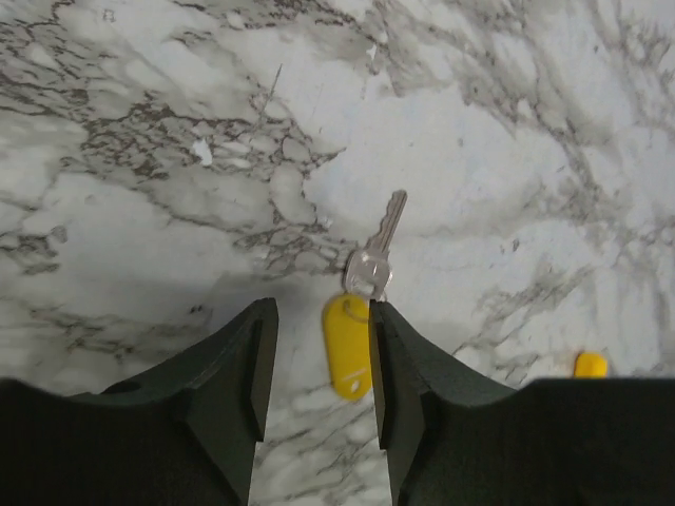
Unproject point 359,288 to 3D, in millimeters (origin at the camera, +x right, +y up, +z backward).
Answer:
(8, -13, -182)

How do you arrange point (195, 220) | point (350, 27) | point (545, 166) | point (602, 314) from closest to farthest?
1. point (195, 220)
2. point (350, 27)
3. point (545, 166)
4. point (602, 314)

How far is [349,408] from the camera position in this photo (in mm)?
186

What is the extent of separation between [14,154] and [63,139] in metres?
0.013

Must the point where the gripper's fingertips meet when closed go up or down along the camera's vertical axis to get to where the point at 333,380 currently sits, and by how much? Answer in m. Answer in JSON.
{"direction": "down", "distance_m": 0.034}

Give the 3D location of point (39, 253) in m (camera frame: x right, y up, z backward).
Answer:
(-0.086, 0.001, -0.117)

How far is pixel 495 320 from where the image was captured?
0.786 ft

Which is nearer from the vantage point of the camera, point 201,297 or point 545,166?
point 201,297

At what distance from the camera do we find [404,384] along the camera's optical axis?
79 millimetres

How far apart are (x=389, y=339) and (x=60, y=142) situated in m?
0.108

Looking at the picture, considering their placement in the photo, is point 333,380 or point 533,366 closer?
point 333,380

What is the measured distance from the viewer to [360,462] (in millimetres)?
192

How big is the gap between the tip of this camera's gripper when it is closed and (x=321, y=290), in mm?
23

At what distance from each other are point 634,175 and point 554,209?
0.119m

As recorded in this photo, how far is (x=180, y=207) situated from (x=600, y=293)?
307 millimetres

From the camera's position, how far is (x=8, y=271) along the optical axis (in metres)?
0.114

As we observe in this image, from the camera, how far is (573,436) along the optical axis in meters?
0.031

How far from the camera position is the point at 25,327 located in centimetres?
11.7

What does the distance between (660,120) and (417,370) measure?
1.269 feet

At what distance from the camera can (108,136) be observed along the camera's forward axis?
0.124 metres

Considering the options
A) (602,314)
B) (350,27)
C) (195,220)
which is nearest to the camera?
(195,220)

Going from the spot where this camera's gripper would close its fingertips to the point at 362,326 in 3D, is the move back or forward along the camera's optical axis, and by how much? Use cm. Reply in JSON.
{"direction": "forward", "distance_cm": 3.4}

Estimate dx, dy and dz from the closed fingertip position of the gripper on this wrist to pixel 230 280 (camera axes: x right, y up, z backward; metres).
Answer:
(-0.033, 0.011, 0.000)

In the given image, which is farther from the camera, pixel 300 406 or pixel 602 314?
pixel 602 314

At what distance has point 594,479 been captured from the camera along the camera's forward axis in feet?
0.094

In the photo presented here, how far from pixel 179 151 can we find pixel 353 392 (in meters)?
0.122

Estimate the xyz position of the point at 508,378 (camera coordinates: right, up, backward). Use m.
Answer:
(0.104, -0.075, -0.254)
